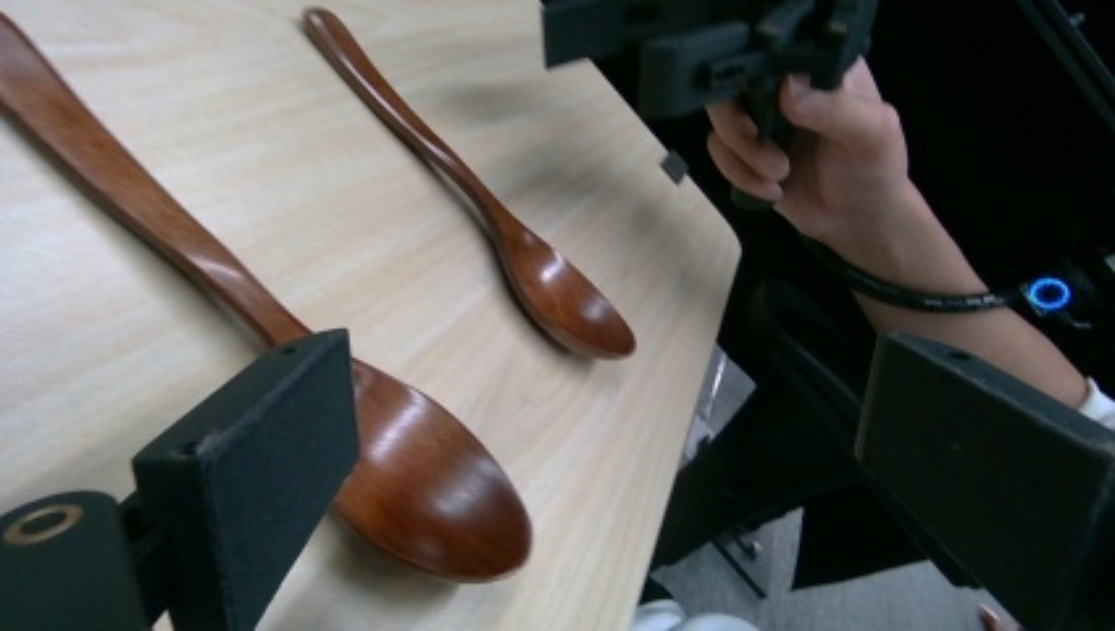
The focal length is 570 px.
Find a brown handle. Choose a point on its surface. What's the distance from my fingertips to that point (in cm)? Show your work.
Where the fingertips would meet: at (606, 353), depth ≈ 11.4 cm
Brown handle: at (40, 98), depth ≈ 13.2 cm
Forward = object depth − fingertip depth = 13.2 − 11.4 = 1.8 cm
Right of the fingertips ≈ -13.0 cm
Down from the fingertips ≈ -5.8 cm
Distance = √(forward² + right² + down²) = √(1.8² + (-13.0)² + (-5.8)²) = 14.3 cm
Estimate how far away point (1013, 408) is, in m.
0.068
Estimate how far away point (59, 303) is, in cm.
11.8
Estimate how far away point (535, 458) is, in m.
0.184
